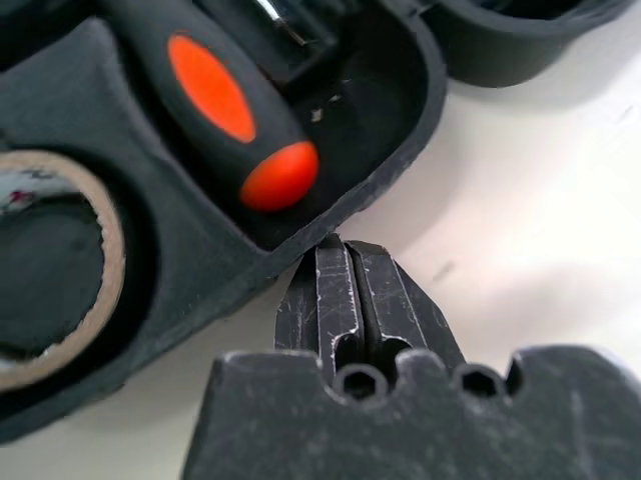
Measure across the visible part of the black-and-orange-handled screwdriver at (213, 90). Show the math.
True size ≈ 2.5 cm
Opposite edges: (174, 118), (253, 63)
Apparent size = √((253 - 174)² + (118 - 63)²) = 96 px
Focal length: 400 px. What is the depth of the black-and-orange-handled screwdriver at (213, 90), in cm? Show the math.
Distance = focal length × true size / apparent size = 400 × 2.5 / 96 = 10.4 cm
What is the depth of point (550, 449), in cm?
4.0
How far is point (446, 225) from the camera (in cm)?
11.1
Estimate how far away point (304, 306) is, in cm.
7.1
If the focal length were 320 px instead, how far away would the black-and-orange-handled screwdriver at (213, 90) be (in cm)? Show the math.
Distance = focal length × true size / apparent size = 320 × 2.5 / 96 = 8.3 cm
